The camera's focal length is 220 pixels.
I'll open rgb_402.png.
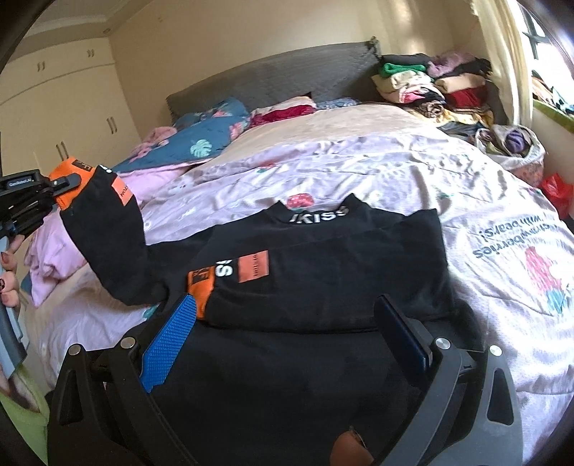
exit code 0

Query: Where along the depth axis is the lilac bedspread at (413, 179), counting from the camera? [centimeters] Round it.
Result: ~39 cm
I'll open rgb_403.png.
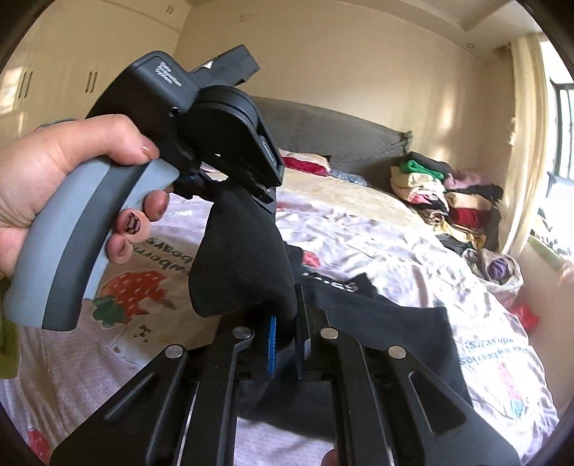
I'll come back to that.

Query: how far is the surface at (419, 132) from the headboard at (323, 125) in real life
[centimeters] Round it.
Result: ~106 cm
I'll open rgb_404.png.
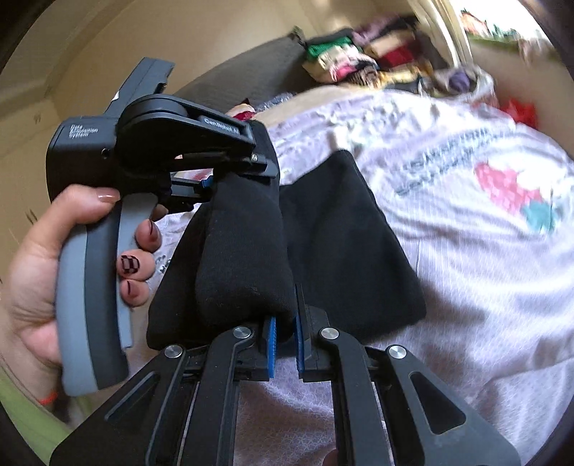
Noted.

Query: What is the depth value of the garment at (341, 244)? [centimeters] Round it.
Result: ~15 cm
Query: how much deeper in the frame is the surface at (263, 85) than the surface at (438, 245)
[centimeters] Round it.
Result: ~145 cm
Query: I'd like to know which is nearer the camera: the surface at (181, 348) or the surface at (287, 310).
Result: The surface at (181, 348)
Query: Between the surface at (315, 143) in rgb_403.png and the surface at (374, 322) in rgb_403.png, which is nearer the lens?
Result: The surface at (374, 322) in rgb_403.png
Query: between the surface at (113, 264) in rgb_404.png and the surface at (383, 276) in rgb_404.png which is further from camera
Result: The surface at (383, 276) in rgb_404.png
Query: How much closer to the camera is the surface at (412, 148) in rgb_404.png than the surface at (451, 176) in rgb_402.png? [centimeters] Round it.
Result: 14 cm
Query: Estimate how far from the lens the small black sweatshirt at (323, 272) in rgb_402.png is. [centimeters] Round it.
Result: ~26 cm
